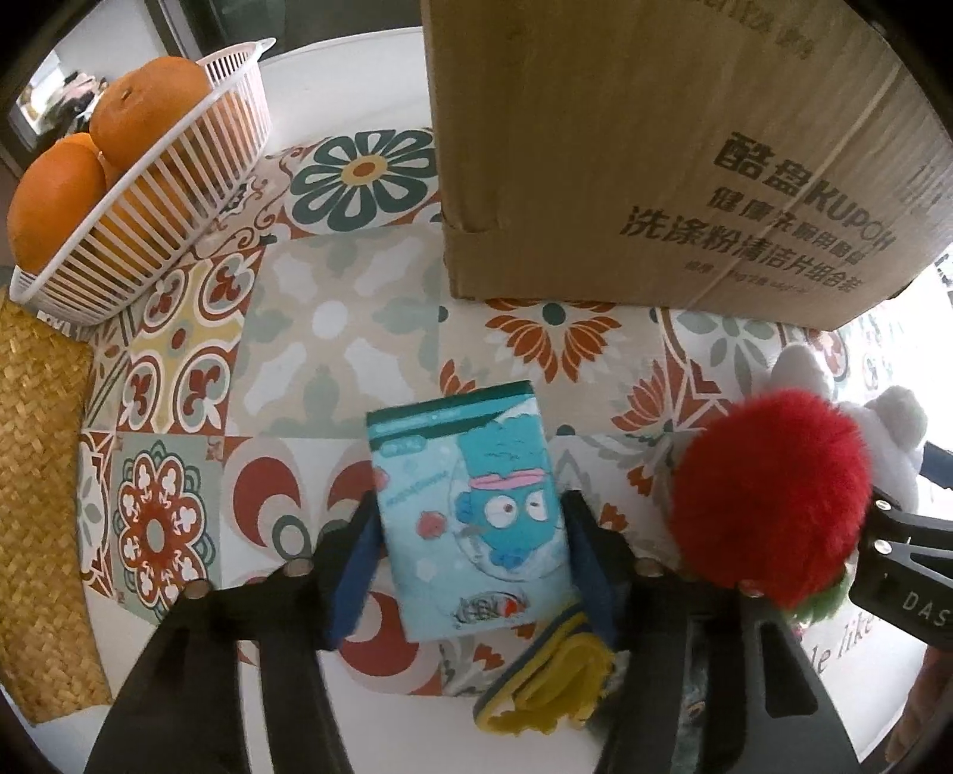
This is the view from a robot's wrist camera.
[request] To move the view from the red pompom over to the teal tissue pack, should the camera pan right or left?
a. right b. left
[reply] b.
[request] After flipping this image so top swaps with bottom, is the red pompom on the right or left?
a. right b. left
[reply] a.
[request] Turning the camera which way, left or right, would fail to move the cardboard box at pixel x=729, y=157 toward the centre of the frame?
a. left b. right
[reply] a.
